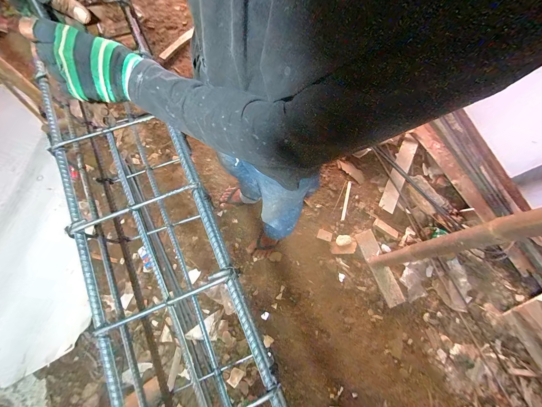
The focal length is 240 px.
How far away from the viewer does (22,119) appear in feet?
4.99

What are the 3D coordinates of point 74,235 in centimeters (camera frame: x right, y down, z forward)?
(-30.0, 4.8, 36.0)

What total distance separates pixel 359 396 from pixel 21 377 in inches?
59.86

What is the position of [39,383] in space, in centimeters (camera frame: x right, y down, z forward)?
(-108.1, 83.9, 110.4)

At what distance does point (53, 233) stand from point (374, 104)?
1804mm

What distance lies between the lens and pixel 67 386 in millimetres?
1100

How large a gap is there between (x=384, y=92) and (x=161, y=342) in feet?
4.37

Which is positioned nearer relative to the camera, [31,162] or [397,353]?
[397,353]

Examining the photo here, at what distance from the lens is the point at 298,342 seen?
1.12m

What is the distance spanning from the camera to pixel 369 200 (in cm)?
134.6

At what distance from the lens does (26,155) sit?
4.721ft

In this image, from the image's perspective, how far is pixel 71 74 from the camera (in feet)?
1.07

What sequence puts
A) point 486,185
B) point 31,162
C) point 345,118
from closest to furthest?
point 345,118 < point 486,185 < point 31,162

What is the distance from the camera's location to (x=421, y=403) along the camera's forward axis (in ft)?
3.68

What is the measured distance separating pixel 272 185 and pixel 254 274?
73.4cm

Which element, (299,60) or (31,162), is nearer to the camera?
(299,60)

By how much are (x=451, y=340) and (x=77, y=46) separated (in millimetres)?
1693

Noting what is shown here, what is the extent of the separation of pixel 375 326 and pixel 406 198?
70.8cm

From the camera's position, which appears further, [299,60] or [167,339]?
[167,339]

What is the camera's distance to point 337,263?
124.0cm

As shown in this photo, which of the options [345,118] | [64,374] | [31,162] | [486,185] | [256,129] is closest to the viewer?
[345,118]

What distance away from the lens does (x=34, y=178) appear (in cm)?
139.9

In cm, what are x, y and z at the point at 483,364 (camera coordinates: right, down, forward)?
(107.6, 81.6, 119.8)
